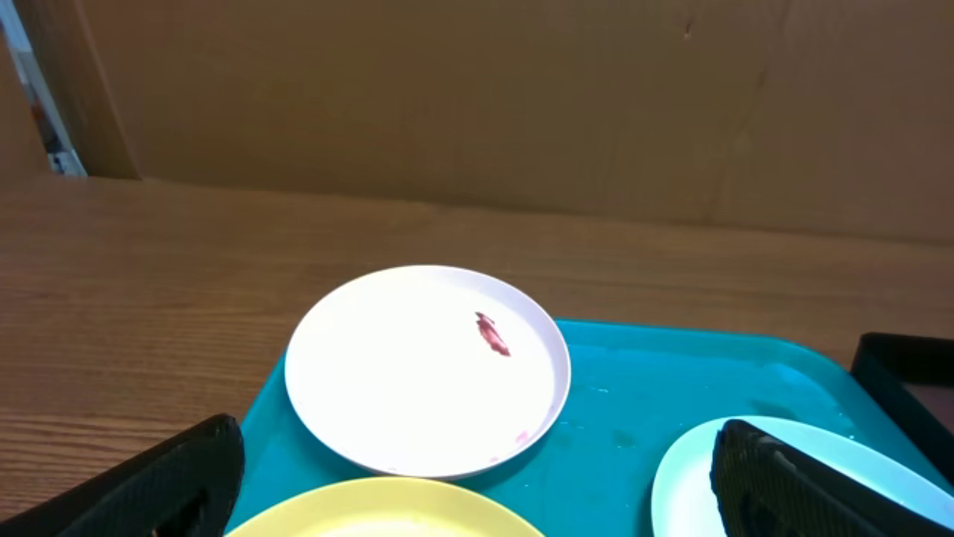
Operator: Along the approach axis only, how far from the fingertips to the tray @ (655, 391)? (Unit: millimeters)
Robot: 199 mm
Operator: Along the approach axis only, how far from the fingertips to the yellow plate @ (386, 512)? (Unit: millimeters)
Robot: 91 mm
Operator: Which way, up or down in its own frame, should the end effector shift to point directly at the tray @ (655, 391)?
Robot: down
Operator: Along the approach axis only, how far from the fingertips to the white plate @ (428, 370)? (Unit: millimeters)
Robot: 202 mm
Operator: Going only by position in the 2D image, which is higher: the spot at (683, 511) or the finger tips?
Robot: the finger tips
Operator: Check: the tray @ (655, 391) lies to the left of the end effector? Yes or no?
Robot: no
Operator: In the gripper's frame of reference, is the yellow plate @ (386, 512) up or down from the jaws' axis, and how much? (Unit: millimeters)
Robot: down: 142 mm
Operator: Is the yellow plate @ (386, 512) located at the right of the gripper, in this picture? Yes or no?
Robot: no
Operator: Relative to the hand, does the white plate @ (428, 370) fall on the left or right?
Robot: left
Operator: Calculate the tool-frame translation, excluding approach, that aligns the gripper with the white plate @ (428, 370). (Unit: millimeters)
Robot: left: 35 mm and down: 140 mm
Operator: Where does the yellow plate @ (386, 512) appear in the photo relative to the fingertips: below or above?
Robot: below
